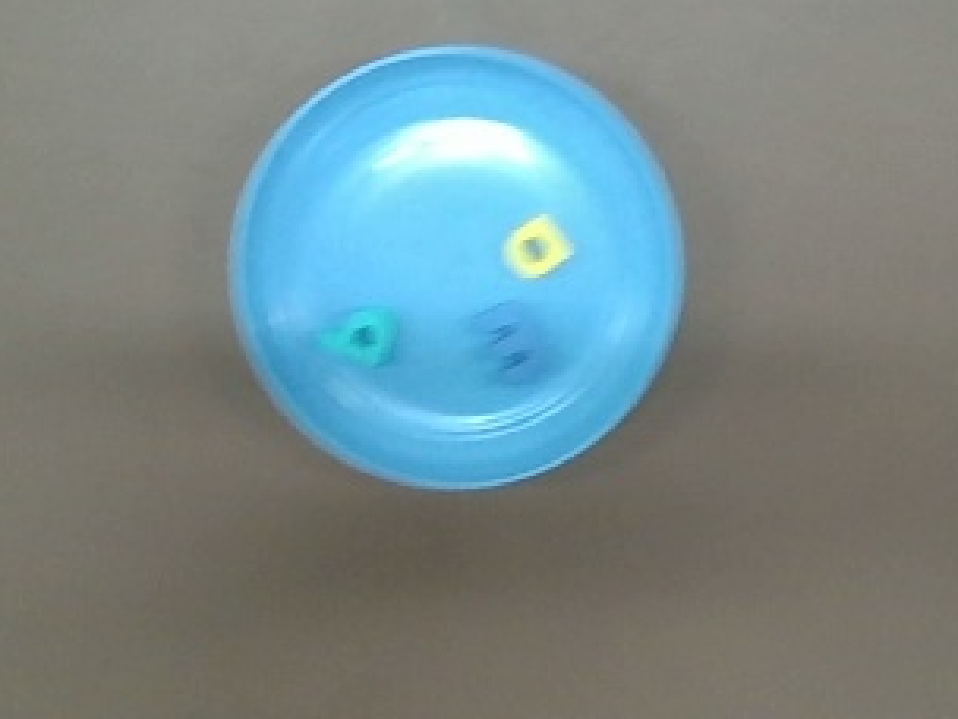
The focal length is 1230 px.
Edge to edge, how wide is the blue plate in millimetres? 201
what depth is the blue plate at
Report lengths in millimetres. 563
